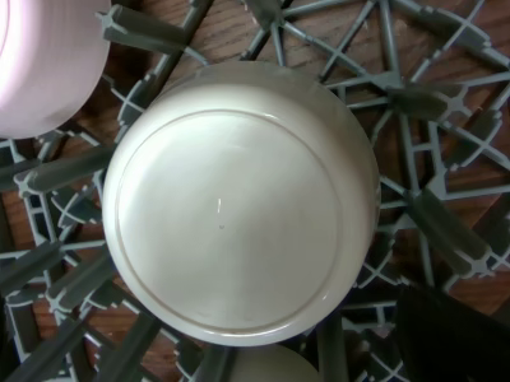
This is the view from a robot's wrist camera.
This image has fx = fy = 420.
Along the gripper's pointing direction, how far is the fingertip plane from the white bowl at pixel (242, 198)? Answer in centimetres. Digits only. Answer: 5.0
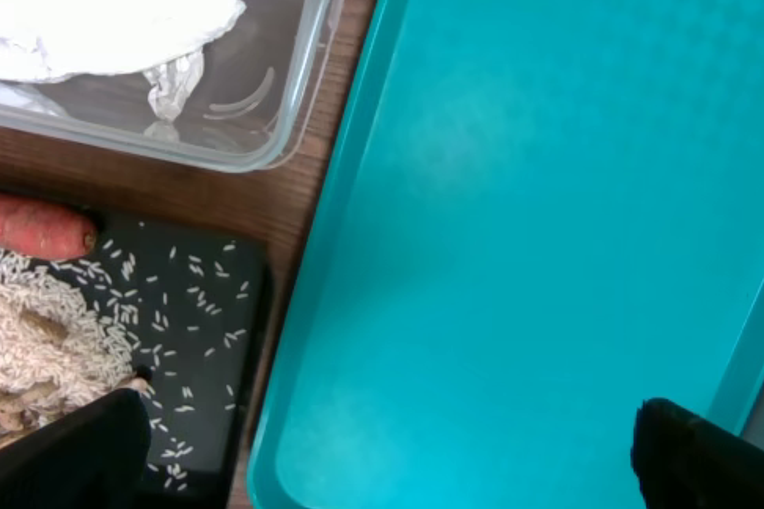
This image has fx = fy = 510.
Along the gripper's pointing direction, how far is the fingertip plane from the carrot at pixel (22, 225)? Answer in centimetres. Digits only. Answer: 15.1
